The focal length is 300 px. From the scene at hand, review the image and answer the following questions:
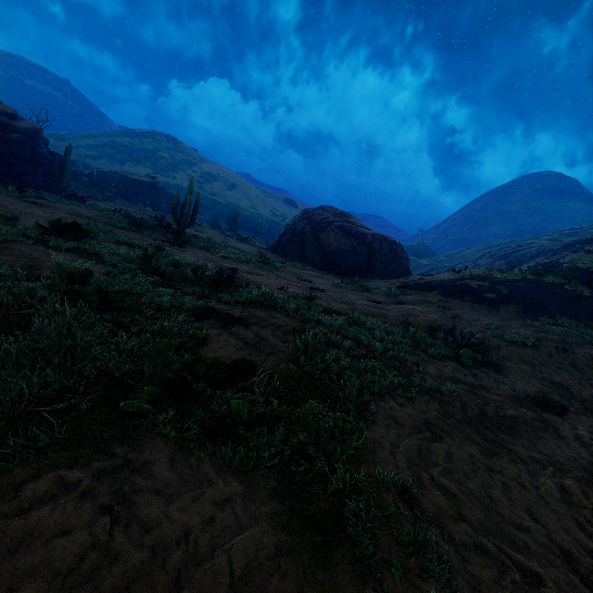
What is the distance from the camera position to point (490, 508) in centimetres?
239

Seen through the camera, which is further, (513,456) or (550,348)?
(550,348)

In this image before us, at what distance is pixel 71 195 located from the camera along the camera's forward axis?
61.6 feet

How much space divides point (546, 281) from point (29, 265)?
18700mm

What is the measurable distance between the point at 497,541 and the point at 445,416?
1.75 m

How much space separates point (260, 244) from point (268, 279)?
22.4m

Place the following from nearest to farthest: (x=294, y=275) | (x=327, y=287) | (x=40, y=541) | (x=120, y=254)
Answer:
(x=40, y=541) → (x=120, y=254) → (x=327, y=287) → (x=294, y=275)

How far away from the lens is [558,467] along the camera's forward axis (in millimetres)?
3289

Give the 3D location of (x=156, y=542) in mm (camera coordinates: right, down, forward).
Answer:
(-698, 1223, 1474)

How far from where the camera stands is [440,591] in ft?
5.30

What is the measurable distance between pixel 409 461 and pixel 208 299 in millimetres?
4513

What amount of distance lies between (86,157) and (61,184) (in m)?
49.5

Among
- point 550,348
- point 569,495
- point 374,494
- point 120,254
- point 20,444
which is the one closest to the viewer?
point 20,444

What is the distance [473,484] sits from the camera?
2.60 metres

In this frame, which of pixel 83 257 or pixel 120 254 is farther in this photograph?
pixel 120 254

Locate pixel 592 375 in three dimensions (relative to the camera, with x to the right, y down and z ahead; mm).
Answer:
(7449, 1993, 7461)

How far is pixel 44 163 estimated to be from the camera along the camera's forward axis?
21.1 meters

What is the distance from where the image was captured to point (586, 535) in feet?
7.86

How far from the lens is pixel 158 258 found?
7.32 meters

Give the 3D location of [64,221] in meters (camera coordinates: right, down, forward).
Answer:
(-7.69, -2.47, 9.83)

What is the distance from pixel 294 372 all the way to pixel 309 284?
7.76 metres

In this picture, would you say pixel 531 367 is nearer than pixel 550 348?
Yes

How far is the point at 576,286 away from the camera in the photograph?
13555 mm
